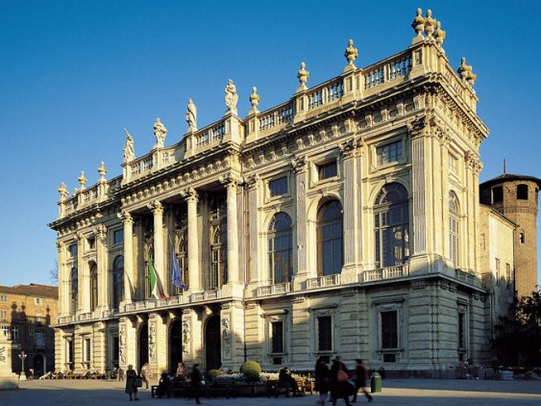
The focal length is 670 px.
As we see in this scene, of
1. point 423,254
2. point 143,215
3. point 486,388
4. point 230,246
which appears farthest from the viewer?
point 143,215

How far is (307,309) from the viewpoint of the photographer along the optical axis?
37.2 metres

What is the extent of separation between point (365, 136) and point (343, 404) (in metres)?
18.0

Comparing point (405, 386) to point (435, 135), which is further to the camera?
point (435, 135)

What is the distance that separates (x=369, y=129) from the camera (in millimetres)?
35687

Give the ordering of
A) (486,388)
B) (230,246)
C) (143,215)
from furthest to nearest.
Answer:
1. (143,215)
2. (230,246)
3. (486,388)

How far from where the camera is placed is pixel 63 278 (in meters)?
62.9

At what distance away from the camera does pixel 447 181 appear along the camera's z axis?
3394 centimetres

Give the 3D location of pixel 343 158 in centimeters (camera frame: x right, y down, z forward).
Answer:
(402, -246, 3675)

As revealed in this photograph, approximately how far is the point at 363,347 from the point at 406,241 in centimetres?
590

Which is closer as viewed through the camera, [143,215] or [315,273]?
[315,273]

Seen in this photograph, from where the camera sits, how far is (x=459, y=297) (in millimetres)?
35016

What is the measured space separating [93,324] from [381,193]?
3079cm

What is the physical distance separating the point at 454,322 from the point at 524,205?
1858 cm

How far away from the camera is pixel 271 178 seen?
1636 inches

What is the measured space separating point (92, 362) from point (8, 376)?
64.0 feet

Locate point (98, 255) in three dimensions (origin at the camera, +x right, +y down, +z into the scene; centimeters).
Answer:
(-1437, 438, 5684)

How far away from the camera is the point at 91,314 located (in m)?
56.8

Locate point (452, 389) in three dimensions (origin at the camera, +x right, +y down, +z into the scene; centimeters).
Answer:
(683, 700, 2490)

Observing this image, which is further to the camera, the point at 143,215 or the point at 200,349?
the point at 143,215

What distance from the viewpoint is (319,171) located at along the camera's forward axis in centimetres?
3881

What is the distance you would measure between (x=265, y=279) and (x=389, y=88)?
13.9 metres

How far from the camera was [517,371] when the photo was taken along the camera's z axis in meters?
37.6
